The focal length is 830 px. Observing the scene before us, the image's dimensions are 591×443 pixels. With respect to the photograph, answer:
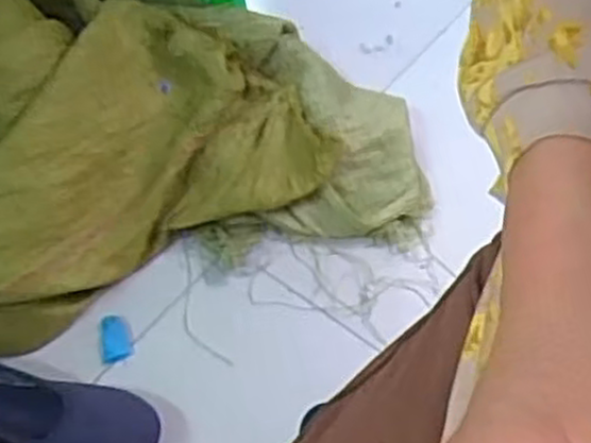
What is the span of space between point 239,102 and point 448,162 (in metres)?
0.252

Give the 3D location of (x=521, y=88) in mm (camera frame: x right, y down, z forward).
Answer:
(80, -47, 285)

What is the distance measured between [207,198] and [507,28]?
65.0cm

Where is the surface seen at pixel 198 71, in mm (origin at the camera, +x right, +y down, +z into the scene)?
(-104, -167, 958)

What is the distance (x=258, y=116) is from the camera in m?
0.969

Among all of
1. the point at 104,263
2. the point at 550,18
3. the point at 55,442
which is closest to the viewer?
the point at 550,18

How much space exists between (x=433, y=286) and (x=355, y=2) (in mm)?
457

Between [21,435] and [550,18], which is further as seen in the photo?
[21,435]

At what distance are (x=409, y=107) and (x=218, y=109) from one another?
23.1cm

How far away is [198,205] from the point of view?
0.949m

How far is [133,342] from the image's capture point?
905mm

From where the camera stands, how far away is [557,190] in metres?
0.249

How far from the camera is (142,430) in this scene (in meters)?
0.818

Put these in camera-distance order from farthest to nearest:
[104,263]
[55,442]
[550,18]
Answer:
[104,263], [55,442], [550,18]

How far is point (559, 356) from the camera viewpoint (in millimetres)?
208

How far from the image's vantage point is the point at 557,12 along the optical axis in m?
0.292

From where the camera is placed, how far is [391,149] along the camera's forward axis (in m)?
0.964

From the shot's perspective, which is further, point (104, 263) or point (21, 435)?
point (104, 263)

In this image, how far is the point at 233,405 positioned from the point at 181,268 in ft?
0.564

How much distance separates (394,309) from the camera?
880mm

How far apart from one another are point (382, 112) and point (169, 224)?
280mm

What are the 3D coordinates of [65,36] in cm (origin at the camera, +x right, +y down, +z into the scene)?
(-24.2, -19.9, 94.6)
